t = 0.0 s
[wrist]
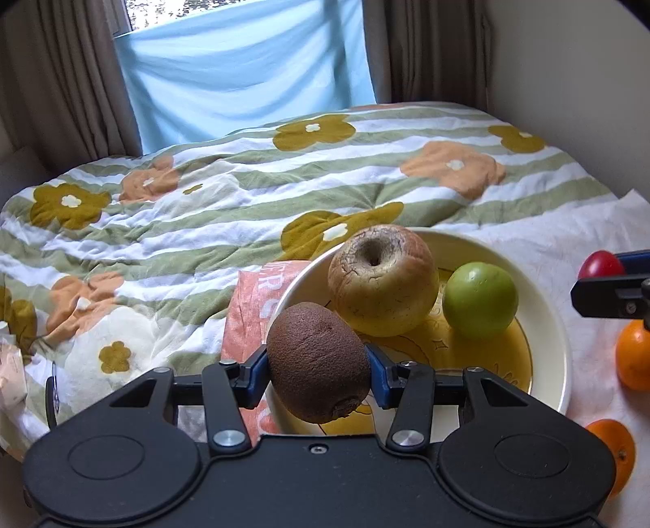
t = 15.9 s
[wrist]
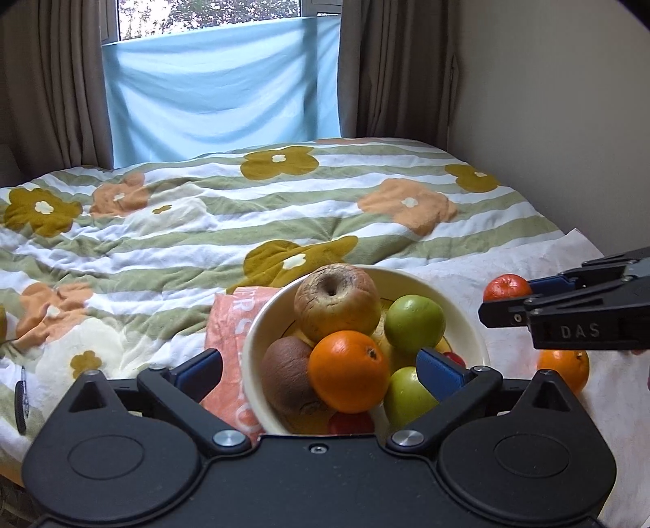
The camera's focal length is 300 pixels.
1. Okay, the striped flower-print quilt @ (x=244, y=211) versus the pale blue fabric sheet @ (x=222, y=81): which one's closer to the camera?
striped flower-print quilt
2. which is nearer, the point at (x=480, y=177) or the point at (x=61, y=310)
point at (x=61, y=310)
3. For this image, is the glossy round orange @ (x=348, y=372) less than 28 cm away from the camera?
yes
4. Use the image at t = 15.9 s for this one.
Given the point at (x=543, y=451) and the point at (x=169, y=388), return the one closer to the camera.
point at (x=543, y=451)
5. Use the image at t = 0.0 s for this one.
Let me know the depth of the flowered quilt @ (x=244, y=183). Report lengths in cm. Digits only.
74.8
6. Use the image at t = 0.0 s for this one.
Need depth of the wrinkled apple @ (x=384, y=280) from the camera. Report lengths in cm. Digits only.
16.5
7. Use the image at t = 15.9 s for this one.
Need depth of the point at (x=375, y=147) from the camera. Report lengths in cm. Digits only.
105.7
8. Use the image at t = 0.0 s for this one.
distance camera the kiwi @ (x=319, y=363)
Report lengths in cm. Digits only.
12.3
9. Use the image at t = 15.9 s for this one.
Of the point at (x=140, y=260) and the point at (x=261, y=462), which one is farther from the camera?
point at (x=140, y=260)
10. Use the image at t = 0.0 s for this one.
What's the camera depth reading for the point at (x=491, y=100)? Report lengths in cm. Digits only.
106.4
